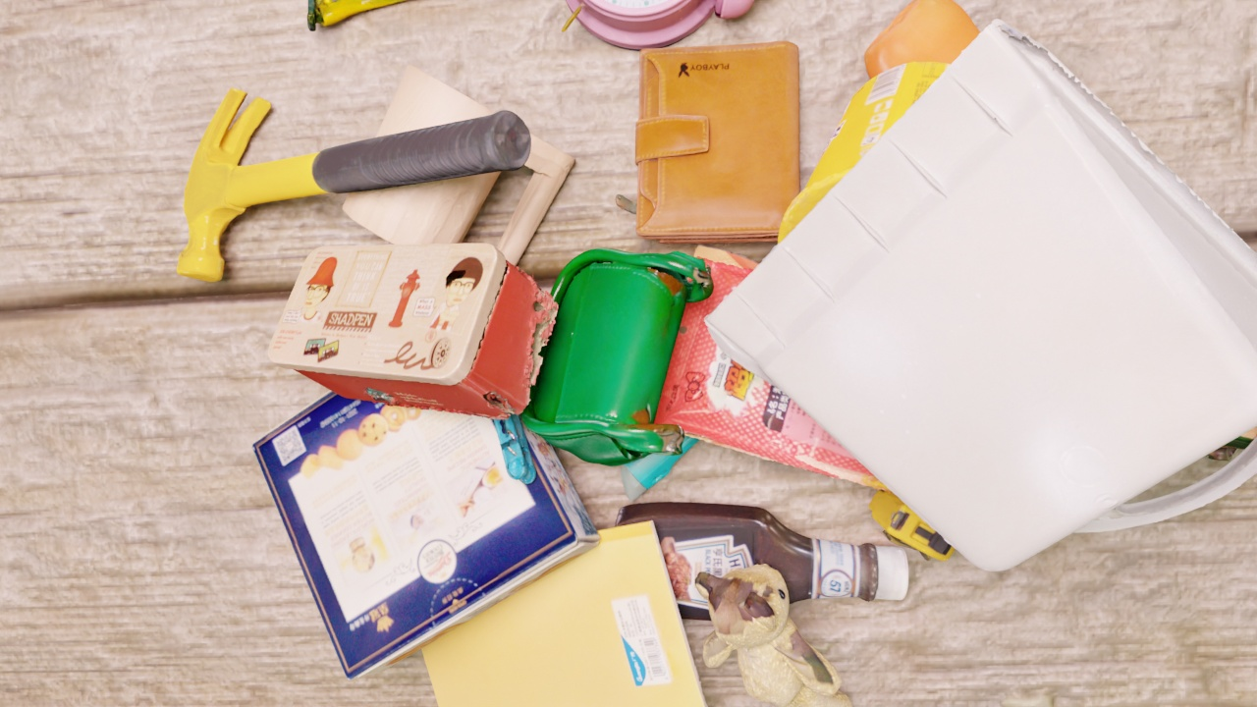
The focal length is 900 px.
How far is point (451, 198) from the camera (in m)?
0.560
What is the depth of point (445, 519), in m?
0.583
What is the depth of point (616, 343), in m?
0.528
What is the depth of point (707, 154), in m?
0.575
